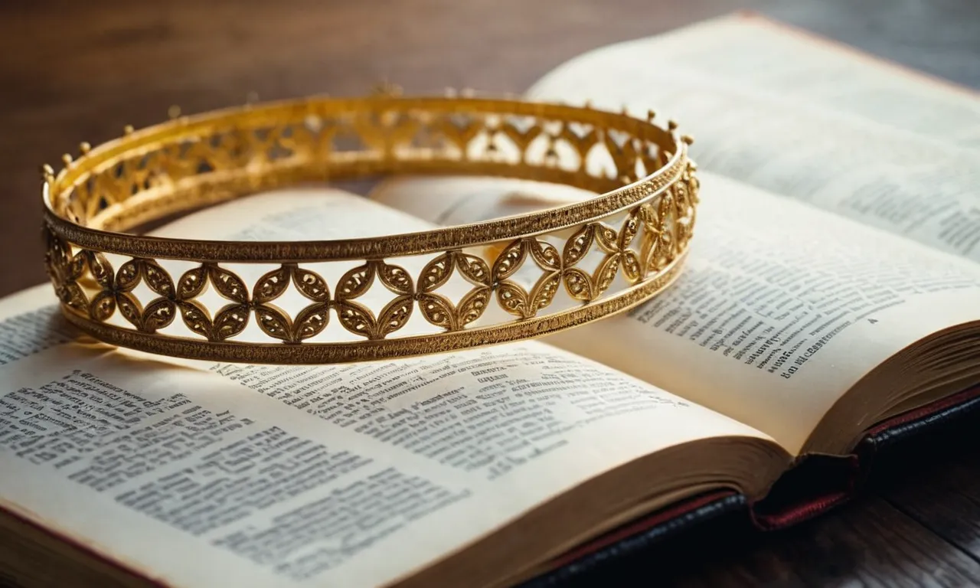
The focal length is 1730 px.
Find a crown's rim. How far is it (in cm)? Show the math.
Location: (361, 244)
Edges: (48, 205), (680, 171)
Size in pixels = sqrt((680 - 48)^2 + (205 - 171)^2) = 633 px
Real size: about 15.5 cm
Distance from the camera = focal length * real size / size in pixels = 1730 * 15.5 / 633 = 42.4 cm
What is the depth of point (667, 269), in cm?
45.7
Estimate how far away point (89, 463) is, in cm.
38.1
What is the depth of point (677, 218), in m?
0.46
